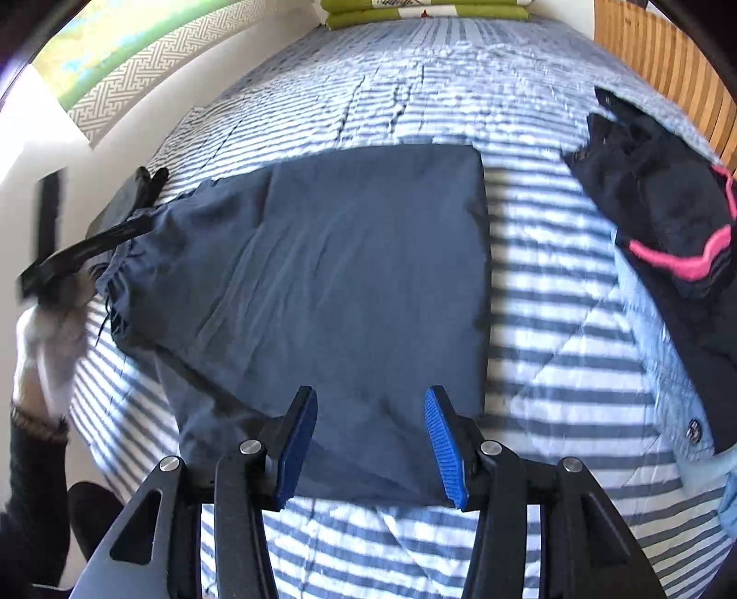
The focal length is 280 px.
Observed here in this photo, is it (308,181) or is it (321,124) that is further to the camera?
(321,124)

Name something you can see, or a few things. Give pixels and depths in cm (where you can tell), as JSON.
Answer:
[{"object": "green folded blanket", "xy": [428, 11]}, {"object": "striped bed", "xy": [552, 368], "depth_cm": 14.2}, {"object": "dark navy pants", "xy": [349, 258], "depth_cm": 20.0}]

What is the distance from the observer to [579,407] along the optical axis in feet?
0.421

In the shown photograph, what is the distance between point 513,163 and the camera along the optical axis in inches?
7.86

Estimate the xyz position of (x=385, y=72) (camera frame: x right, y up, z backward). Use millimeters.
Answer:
(27, 386, -329)

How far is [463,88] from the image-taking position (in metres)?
0.262

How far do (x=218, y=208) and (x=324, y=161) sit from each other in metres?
0.122

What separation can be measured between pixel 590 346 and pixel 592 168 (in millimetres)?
149

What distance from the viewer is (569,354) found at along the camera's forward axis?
14.1cm

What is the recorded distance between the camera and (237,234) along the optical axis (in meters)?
0.241

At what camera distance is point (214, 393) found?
18.0 cm

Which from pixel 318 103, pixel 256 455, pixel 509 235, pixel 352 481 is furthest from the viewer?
pixel 318 103

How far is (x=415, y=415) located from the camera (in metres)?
0.152

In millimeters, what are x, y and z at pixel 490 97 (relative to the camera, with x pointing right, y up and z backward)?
(145, 260, -243)

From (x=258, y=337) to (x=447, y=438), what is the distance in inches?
6.32

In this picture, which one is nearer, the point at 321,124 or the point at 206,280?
the point at 206,280

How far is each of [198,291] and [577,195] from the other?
347mm

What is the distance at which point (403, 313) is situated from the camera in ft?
0.576
